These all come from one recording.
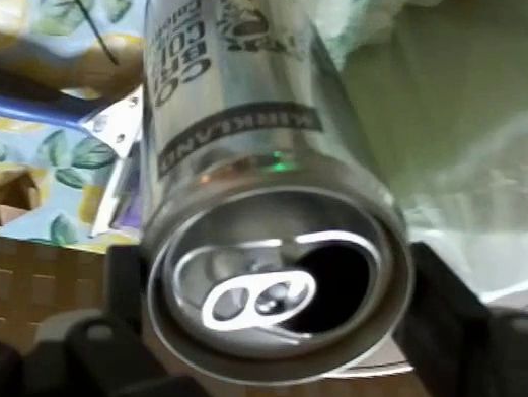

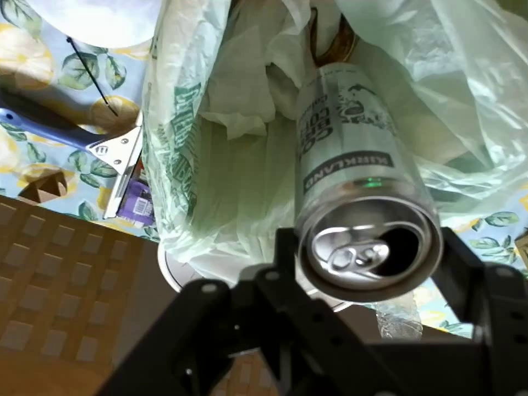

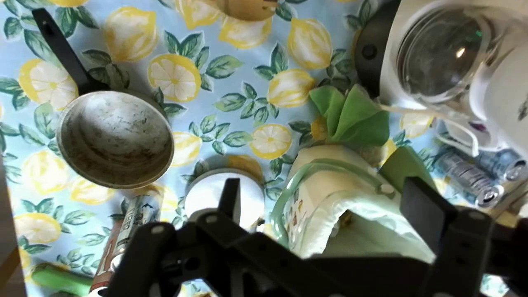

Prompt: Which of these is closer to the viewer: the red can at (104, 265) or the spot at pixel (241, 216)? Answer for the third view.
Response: red can at (104, 265)

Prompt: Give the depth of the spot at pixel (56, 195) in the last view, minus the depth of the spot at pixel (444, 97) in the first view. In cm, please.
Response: 9.9

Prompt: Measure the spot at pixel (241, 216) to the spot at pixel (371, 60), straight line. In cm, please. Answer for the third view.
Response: 37.3

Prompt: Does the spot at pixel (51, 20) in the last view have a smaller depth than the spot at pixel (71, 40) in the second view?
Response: yes

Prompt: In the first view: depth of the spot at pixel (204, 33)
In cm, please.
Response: 18.9

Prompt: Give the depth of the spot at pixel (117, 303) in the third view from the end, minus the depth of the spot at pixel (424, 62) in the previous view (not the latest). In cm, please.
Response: -10.0

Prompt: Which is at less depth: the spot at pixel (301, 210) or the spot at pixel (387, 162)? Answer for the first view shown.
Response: spot at pixel (301, 210)

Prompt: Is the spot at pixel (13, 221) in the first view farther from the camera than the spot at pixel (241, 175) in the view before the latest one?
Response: yes

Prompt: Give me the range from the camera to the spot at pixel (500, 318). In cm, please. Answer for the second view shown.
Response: 9.1

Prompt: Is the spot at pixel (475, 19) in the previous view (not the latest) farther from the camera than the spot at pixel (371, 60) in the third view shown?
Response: no

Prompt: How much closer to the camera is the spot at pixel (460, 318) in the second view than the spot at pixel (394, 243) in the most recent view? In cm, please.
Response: 35.3

